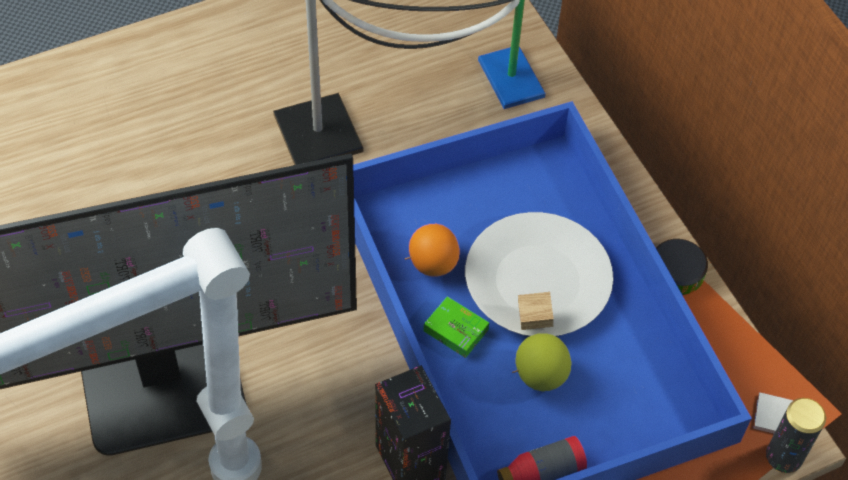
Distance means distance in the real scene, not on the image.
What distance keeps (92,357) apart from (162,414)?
0.15 metres

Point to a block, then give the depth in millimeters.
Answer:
[535,310], 2099 millimeters

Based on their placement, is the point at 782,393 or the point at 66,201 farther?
the point at 66,201

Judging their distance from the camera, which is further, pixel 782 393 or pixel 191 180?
pixel 191 180

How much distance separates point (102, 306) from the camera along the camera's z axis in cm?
158.4

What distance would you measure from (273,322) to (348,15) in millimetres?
477

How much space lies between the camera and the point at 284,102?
2.38 metres

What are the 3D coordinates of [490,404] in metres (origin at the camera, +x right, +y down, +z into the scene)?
(0.096, 0.236, 2.078)

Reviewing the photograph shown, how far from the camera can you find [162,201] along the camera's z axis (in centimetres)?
171.2

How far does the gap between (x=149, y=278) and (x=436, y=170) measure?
795 mm

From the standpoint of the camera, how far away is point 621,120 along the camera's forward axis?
2922mm

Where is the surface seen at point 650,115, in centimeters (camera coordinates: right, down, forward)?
(43.7, -24.0, 279.1)

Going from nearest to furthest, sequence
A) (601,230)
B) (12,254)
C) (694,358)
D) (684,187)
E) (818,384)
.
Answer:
(12,254), (694,358), (601,230), (818,384), (684,187)

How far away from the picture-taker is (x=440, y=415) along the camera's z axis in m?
1.86

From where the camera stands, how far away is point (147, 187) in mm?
2281

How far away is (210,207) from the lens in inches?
68.76

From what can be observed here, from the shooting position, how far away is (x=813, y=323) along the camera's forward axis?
248.7cm

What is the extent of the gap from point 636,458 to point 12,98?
1175 millimetres
